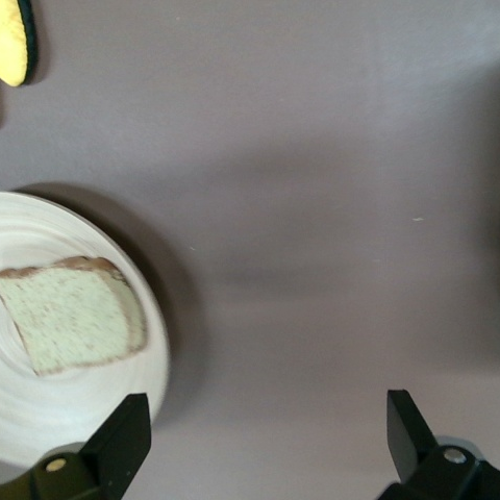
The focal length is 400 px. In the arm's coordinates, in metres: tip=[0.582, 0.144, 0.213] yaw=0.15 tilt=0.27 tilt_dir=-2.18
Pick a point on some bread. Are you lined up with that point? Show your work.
Bread: pixel (74, 307)
Going straight down, the gripper lands at: (323, 247)
Error right in the picture ≈ -0.228 m
Error up in the picture ≈ -0.054 m
Picture right, in the arm's axes = (cos(yaw), sin(yaw)) = (cos(0.15), sin(0.15)) = (0.989, 0.149)
Picture up, in the arm's axes = (-sin(yaw), cos(yaw)) = (-0.149, 0.989)
Move = error right × picture right + error up × picture up = -0.228 × (0.989, 0.149) + (-0.054) × (-0.149, 0.989) = (-0.217, -0.087) m
New position = tip + move = (0.582, 0.144) + (-0.217, -0.087) = (0.365, 0.057) m
Length of the move = √((-0.217)² + (-0.087)²) = 0.234 m
Lined up (within 0.02 m)? 0.234 ≥ 0.02, so no
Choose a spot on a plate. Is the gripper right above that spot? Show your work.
Plate: pixel (18, 414)
Going straight down, the gripper lands at: (323, 247)
Error right in the picture ≈ -0.349 m
Error up in the picture ≈ -0.208 m
Picture right, in the arm's axes = (cos(yaw), sin(yaw)) = (cos(0.15), sin(0.15)) = (0.989, 0.149)
Picture up, in the arm's axes = (-sin(yaw), cos(yaw)) = (-0.149, 0.989)
Move = error right × picture right + error up × picture up = -0.349 × (0.989, 0.149) + (-0.208) × (-0.149, 0.989) = (-0.314, -0.258) m
New position = tip + move = (0.582, 0.144) + (-0.314, -0.258) = (0.268, -0.114) m
Length of the move = √((-0.314)² + (-0.258)²) = 0.406 m
Lined up (within 0.02 m)? 0.406 ≥ 0.02, so no
